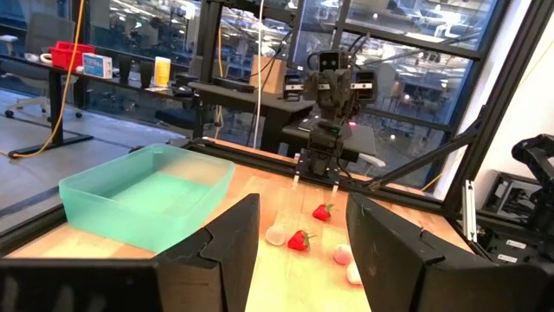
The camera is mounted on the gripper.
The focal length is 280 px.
Input: Can you tell me whether the spot at (35, 145) or the spot at (361, 294) is closer to the camera?
Output: It's the spot at (361, 294).
Input: Looking at this photo, is the spot at (428, 181) or the spot at (331, 283) farther from where the picture was taken?
Output: The spot at (428, 181) lies farther out.
Input: Let me know the depth of the spot at (437, 50). Use m.
Output: 2.99 m from the camera.
Input: From the camera's point of view, is the spot at (460, 290) more than 0.034 m away?
Output: yes
